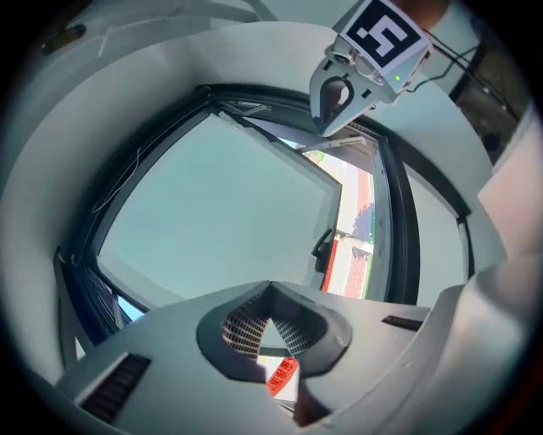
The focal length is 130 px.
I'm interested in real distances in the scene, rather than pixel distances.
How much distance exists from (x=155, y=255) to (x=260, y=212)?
374 mm

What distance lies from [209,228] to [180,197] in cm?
14.6

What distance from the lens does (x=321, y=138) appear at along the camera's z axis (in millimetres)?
485

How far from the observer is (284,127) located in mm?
512

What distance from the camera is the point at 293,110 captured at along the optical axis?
15.95 inches

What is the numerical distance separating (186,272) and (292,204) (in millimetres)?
449

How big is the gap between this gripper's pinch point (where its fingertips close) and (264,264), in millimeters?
328

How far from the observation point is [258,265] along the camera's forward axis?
0.410 meters

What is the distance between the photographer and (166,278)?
0.986 ft

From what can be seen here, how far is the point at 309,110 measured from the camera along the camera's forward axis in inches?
14.96

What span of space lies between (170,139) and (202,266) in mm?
479

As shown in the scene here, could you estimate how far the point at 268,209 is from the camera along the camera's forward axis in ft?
1.563

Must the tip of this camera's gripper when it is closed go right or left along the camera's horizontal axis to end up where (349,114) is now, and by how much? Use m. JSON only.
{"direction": "right", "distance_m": 0.100}

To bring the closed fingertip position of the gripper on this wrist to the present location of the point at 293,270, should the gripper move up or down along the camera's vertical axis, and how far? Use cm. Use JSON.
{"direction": "down", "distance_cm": 14.5}

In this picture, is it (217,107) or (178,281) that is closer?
(178,281)

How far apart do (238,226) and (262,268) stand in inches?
6.35

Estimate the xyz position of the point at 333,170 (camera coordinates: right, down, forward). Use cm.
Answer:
(33.5, -25.0, 63.1)

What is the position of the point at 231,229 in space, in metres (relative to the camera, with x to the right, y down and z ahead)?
(-0.134, 0.043, 0.410)

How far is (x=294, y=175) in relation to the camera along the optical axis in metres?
0.563

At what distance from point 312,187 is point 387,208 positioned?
0.345 metres

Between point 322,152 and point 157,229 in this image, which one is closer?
point 157,229

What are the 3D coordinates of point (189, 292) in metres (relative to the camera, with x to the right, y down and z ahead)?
(-0.247, 0.229, 0.315)

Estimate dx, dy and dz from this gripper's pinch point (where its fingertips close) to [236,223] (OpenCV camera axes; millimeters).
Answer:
(-127, -32, 312)

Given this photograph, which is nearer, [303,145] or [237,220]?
[237,220]

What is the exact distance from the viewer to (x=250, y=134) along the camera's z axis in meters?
0.528
